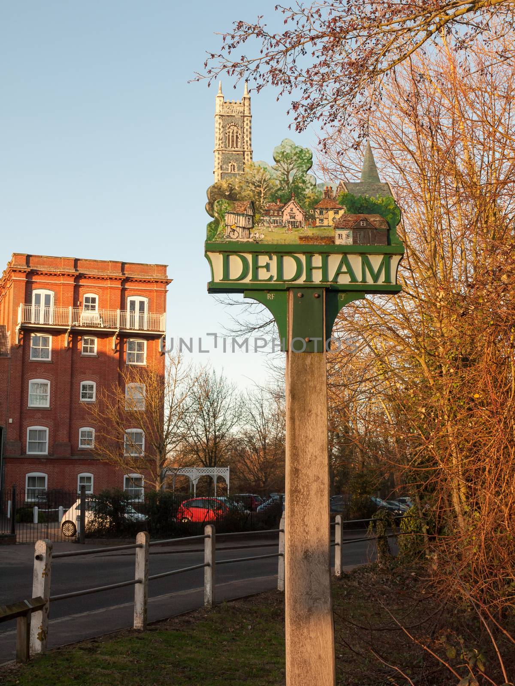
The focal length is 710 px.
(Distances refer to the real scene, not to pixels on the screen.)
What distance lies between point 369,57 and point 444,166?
506 centimetres

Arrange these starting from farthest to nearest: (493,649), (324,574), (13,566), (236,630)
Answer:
(13,566), (236,630), (493,649), (324,574)

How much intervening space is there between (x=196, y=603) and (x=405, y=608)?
3.46 meters

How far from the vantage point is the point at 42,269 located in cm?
3909

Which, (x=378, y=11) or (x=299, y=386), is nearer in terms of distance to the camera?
(x=299, y=386)

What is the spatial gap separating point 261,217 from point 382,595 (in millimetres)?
8873

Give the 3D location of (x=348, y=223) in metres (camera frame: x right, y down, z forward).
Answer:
(0.55, -0.72, 4.24)

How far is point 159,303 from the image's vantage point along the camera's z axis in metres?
41.8

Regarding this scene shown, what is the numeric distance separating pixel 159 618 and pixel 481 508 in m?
4.48

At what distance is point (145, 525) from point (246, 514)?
396 centimetres

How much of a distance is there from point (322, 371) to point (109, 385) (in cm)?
3689

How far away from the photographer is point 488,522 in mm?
5918

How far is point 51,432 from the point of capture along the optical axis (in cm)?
3834

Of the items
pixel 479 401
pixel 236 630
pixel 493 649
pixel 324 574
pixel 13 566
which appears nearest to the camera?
pixel 324 574

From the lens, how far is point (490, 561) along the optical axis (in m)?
6.26

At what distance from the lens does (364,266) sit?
4.20 m

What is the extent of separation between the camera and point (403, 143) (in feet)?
42.1

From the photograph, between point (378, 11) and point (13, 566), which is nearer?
point (378, 11)

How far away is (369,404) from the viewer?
13688mm

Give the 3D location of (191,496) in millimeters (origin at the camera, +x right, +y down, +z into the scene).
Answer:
(-2622, 6066, 27891)

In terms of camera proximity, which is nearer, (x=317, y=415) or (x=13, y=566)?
(x=317, y=415)

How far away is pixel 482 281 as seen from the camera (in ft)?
20.3

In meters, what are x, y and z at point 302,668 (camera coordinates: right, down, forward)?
(0.24, 1.73, 3.74)
